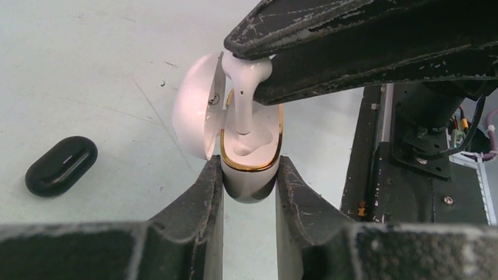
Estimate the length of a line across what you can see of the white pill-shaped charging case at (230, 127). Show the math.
True size ≈ 4.5 cm
Edge pixels: (182, 83), (276, 169)
Size in pixels = √((276 - 182)² + (169 - 83)²) = 127 px
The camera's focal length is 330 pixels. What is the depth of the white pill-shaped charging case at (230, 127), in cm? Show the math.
Distance = focal length × true size / size in pixels = 330 × 4.5 / 127 = 11.7 cm
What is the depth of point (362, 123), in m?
0.454
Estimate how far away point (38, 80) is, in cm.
39.5
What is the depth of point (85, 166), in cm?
30.6
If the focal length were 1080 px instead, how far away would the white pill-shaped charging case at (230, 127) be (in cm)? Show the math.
Distance = focal length × true size / size in pixels = 1080 × 4.5 / 127 = 38.3 cm
